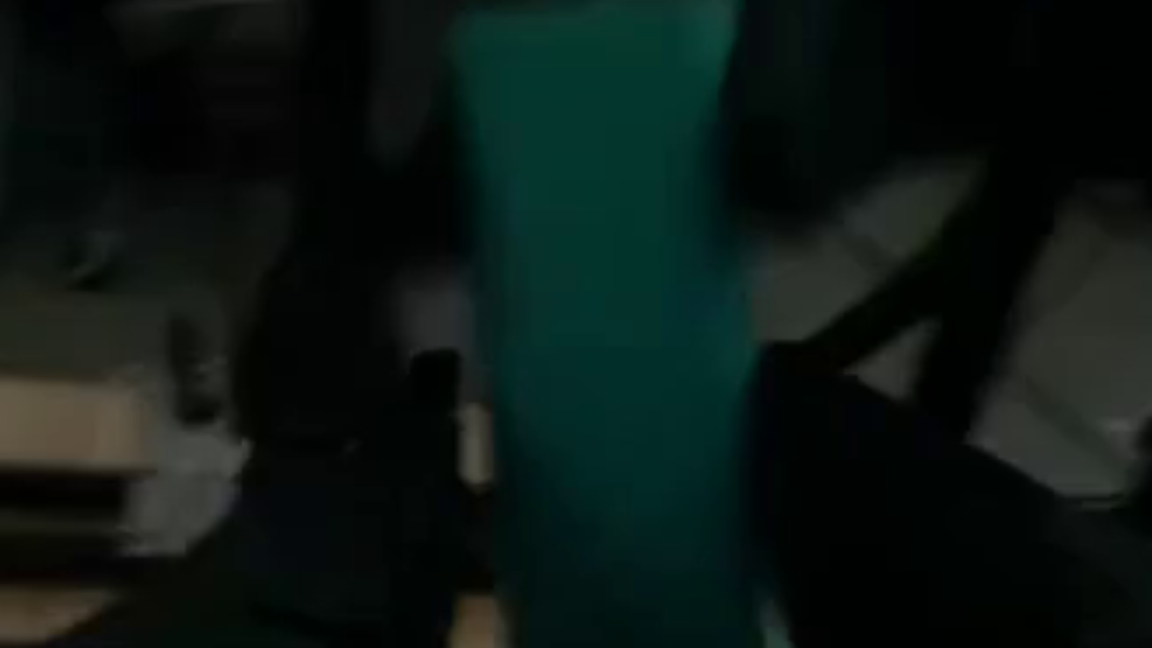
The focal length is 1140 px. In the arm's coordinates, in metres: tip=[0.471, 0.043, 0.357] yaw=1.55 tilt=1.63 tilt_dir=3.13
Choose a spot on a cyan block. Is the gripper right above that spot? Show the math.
Cyan block: pixel (607, 404)
Spot straight below the gripper: (606, 400)
Error right in the image ≈ -0.002 m
Error up in the image ≈ -0.009 m
Image right, in the arm's axes = (cos(yaw), sin(yaw)) = (cos(1.55), sin(1.55)) = (0.021, 1.000)
Image up, in the arm's axes = (-sin(yaw), cos(yaw)) = (-1.000, 0.021)
Move = error right × image right + error up × image up = -0.002 × (0.021, 1.000) + (-0.009) × (-1.000, 0.021) = (0.009, -0.002) m
Goal = tip + move = (0.471, 0.043) + (0.009, -0.002) = (0.480, 0.041) m
Distance to move = √(0.009² + (-0.002)²) = 0.009 m
Lined up (within 0.02 m)? 0.009 < 0.02, so yes
